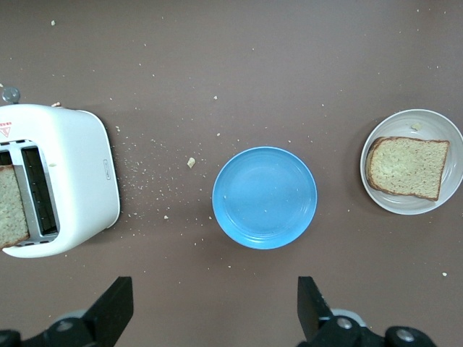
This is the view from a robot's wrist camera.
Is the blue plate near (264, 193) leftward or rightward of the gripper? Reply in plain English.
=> Relative to the gripper, the blue plate is on the right.
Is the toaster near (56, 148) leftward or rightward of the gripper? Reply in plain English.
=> Relative to the gripper, the toaster is on the left.
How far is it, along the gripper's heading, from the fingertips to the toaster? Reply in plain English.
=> In the pointing direction, the distance still to close between the jaws and the toaster is 229 millimeters.
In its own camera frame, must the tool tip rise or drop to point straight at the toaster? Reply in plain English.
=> To face the toaster head-on, the arm should shift in its camera frame up.
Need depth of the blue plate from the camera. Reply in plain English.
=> The blue plate appears at a camera distance of 545 millimeters.
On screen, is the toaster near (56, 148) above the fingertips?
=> Yes.
